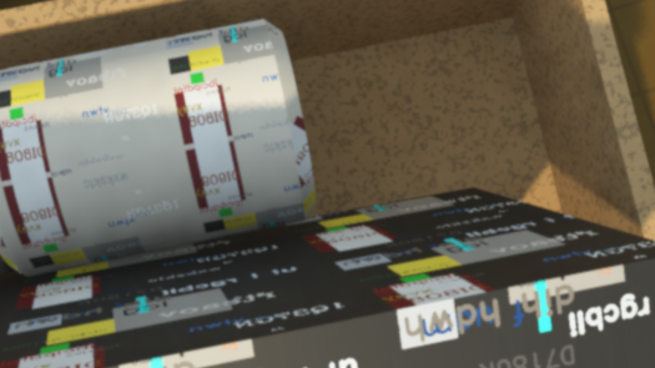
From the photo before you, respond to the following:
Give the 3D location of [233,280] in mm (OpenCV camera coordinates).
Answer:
(-34, 35, 391)

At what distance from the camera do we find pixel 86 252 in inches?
17.21

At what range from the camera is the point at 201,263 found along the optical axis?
1.413 ft

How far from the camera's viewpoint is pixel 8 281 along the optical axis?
0.455 meters

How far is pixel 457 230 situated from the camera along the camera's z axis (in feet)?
1.386

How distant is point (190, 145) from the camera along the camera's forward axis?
1.372 feet

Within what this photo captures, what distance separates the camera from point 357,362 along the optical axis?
12.38 inches

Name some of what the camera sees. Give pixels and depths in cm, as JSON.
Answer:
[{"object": "jar", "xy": [121, 151], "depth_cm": 41.6}]

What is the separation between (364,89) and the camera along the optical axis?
586 millimetres

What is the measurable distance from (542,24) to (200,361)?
30.6cm

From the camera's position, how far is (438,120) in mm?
583

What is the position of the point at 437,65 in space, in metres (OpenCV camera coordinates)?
(0.059, -0.064, 0.589)
